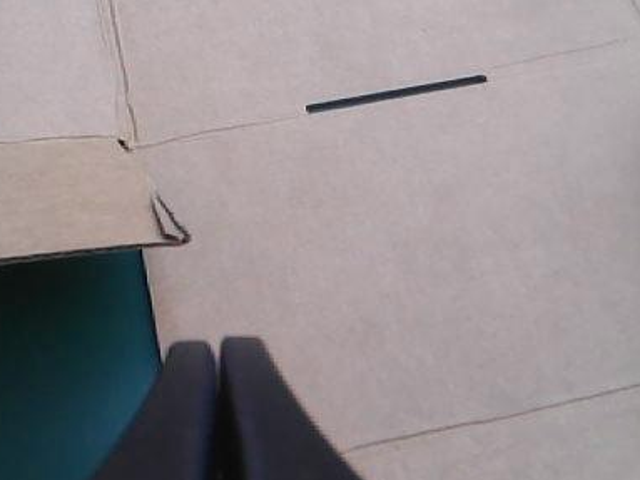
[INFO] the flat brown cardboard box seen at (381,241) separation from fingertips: 13.2 cm.
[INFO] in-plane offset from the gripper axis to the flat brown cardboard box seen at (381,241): Right 5.0 cm, down 3.0 cm.
